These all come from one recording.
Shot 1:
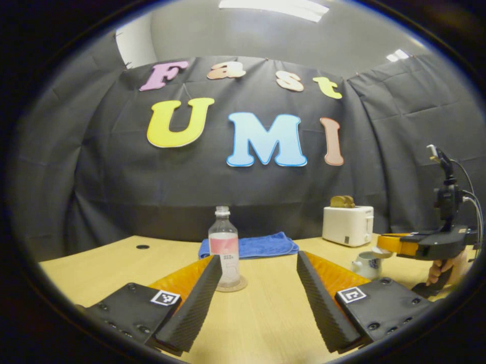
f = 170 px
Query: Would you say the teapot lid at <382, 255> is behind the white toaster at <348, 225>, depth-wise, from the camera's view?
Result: Nope
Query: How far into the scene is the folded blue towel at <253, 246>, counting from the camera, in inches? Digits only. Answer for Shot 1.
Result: 21.6
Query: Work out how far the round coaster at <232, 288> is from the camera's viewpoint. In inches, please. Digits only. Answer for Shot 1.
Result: 10.9
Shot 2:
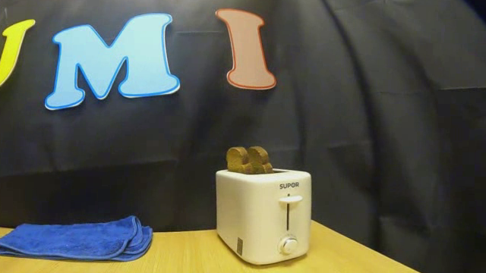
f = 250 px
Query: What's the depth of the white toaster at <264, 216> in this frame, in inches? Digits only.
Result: 13.7
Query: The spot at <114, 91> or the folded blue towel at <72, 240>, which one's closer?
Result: folded blue towel at <72, 240>
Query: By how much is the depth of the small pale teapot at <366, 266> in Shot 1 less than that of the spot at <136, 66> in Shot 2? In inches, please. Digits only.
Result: 13.2
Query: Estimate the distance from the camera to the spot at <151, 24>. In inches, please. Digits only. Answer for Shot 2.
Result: 23.5
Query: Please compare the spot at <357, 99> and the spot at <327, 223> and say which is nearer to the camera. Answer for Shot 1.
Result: spot at <327, 223>
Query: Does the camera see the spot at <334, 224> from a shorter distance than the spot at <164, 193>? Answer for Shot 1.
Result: Yep
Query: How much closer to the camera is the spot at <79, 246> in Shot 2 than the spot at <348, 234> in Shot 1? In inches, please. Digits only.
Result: 5.8
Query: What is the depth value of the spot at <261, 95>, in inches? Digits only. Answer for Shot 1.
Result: 30.7
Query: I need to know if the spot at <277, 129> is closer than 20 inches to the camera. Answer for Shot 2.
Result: Nope
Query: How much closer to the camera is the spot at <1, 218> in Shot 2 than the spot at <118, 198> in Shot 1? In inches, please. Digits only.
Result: 10.5
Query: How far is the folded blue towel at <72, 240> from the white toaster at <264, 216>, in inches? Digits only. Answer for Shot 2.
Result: 14.7
